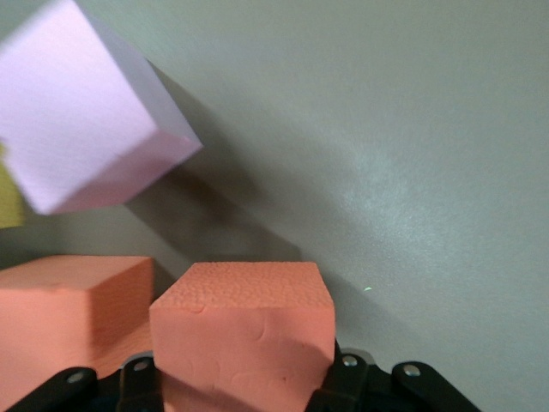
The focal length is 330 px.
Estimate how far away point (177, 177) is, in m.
0.186
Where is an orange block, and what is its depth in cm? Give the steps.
Location: (243, 330)
Opposite edges: (153, 337), (334, 337)
Span in pixels = 334 - 153 = 181 px
Actual span: about 6.1 cm
Depth = focal length * actual span / span in pixels = 330 * 6.1 / 181 = 11.1 cm
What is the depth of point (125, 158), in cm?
13.0
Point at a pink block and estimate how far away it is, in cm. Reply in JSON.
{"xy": [92, 126], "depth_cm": 12.4}
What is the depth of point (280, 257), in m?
0.185
